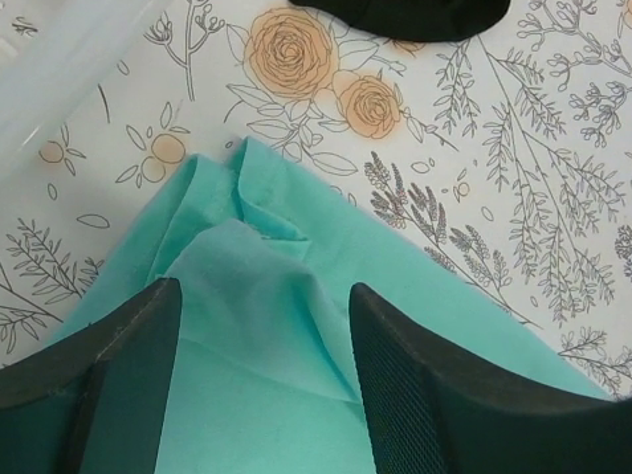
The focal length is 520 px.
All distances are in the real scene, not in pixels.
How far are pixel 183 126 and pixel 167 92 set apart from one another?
1.4cm

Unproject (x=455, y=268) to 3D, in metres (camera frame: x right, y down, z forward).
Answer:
(0.061, 0.014, 0.237)

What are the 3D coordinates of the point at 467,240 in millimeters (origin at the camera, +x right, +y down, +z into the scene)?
(67, 1, 239)

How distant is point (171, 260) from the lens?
0.616 feet

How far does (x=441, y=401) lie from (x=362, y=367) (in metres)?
0.059

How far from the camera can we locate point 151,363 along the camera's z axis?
0.376ft

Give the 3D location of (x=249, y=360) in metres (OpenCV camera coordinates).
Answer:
(-0.026, 0.048, 0.201)

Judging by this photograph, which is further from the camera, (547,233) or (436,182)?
(547,233)

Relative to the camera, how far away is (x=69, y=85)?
0.181 meters

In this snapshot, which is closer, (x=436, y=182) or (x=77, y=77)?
(x=77, y=77)

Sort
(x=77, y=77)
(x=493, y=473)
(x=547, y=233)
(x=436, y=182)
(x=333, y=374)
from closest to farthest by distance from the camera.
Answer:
(x=493, y=473)
(x=77, y=77)
(x=333, y=374)
(x=436, y=182)
(x=547, y=233)

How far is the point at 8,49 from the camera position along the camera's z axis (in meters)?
0.174

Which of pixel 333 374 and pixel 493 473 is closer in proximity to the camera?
pixel 493 473

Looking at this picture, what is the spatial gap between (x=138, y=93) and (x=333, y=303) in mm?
110

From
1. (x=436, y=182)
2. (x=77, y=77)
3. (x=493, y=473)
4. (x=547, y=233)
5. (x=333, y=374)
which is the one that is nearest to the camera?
(x=493, y=473)

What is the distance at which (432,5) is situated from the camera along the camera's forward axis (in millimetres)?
225

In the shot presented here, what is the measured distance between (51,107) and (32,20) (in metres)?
0.032

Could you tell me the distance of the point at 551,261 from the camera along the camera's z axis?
0.838 ft

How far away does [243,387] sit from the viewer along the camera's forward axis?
20.2 cm

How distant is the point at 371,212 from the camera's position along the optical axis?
0.223 metres

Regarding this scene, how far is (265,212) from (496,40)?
142 millimetres

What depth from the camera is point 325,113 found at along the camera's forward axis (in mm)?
218
